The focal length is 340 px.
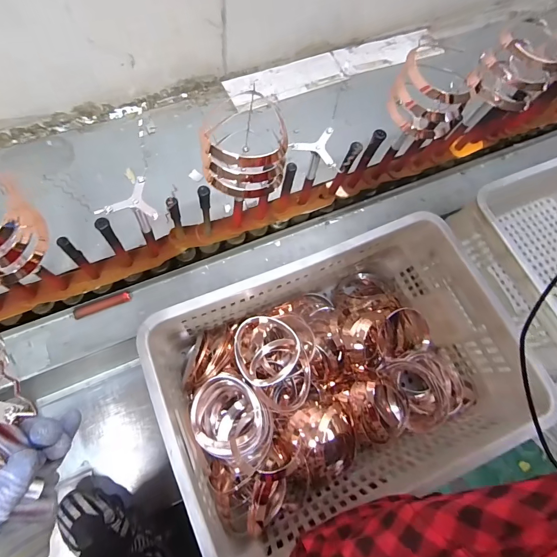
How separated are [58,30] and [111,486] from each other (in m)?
0.83

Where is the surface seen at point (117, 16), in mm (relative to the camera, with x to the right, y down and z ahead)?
(-289, -468, 558)

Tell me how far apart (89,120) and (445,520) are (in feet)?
2.83

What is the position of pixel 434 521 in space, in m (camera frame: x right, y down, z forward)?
(0.112, 0.177, 0.272)

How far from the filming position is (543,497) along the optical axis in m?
0.24

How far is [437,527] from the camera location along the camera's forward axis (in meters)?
0.27

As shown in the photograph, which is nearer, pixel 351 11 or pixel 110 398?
pixel 110 398

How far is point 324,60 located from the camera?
0.84 metres

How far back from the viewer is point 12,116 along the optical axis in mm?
625

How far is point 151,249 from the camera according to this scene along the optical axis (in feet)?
1.96

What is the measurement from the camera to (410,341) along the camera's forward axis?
74.2 cm

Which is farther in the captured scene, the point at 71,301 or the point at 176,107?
the point at 176,107

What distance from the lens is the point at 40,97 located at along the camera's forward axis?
2.044ft

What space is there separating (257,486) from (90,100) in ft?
2.55

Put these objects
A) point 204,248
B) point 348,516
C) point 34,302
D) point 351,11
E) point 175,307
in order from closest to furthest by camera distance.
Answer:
point 348,516 → point 175,307 → point 34,302 → point 204,248 → point 351,11

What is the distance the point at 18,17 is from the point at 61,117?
18.4 centimetres

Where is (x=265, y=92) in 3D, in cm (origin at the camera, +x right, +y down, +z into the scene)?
(-3.4, -43.7, 77.1)

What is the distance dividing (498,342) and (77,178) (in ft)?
2.67

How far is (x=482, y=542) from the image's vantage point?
24.3cm

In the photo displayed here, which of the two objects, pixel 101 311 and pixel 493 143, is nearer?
pixel 101 311

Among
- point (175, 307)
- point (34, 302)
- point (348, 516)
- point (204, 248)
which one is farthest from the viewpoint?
point (204, 248)

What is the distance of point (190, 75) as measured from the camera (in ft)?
2.37

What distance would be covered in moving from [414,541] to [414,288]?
521 millimetres
